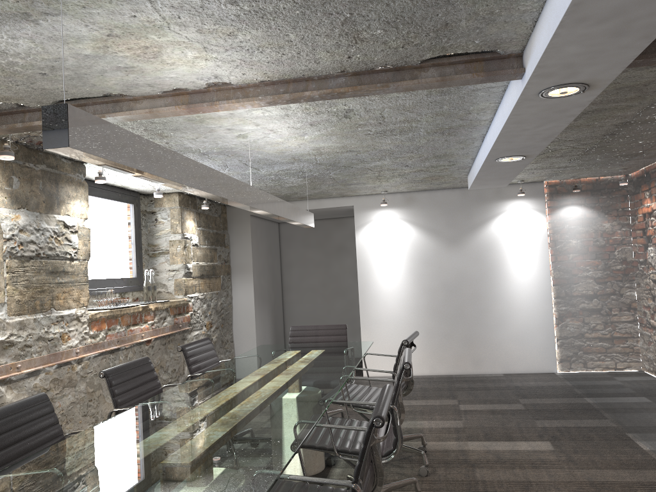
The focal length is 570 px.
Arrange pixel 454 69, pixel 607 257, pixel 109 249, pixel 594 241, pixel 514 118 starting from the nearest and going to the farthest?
pixel 454 69
pixel 514 118
pixel 607 257
pixel 594 241
pixel 109 249

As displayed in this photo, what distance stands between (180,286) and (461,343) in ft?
10.5

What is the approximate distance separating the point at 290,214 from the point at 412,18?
1935mm

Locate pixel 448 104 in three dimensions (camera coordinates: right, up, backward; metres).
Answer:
(0.66, 0.77, -3.10)

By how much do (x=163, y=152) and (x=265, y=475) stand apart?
43.6 inches

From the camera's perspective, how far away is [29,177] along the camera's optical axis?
3536mm

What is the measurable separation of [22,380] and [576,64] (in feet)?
11.0

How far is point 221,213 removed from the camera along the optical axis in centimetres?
685

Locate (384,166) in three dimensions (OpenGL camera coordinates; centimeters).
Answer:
(48, 69, -491)

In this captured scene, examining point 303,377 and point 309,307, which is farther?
point 309,307

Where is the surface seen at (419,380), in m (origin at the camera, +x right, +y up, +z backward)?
(1.01, -1.50, -6.30)

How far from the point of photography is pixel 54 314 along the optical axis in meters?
3.68

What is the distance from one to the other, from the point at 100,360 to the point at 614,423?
3872 mm

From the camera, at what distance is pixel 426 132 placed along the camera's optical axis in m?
3.75

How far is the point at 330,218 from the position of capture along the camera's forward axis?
8.19 m

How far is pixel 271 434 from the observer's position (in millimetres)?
2019

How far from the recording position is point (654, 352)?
352 cm

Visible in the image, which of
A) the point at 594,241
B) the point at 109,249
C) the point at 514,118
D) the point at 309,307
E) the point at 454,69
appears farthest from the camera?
the point at 309,307

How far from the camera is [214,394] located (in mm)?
2747

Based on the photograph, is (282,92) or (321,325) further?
(321,325)

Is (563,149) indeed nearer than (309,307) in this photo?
Yes

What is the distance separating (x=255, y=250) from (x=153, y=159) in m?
5.28

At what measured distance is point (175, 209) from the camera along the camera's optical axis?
18.7ft
